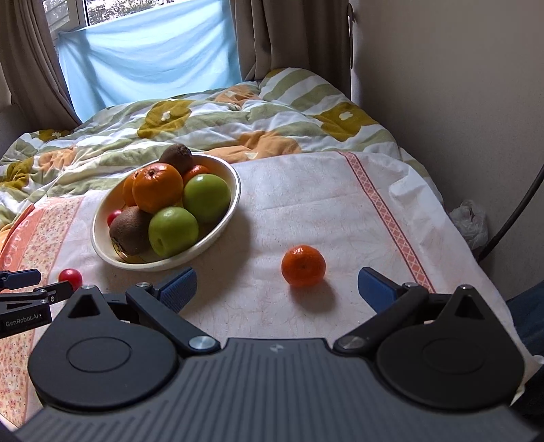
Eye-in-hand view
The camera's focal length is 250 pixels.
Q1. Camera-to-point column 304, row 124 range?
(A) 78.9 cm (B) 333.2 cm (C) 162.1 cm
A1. A

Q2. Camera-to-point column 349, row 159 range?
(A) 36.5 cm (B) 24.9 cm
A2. A

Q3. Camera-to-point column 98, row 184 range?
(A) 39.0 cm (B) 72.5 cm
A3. B

